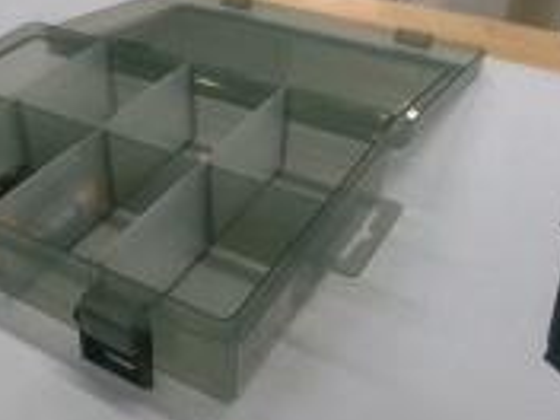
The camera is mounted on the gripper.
The spot at x=33, y=167 lies at roughly 30.2 cm from the camera.
The nearer to the camera, of the spot at x=469, y=265 and the spot at x=526, y=373, is the spot at x=526, y=373.
The camera is separated from the spot at x=526, y=348 by 24.3 cm.
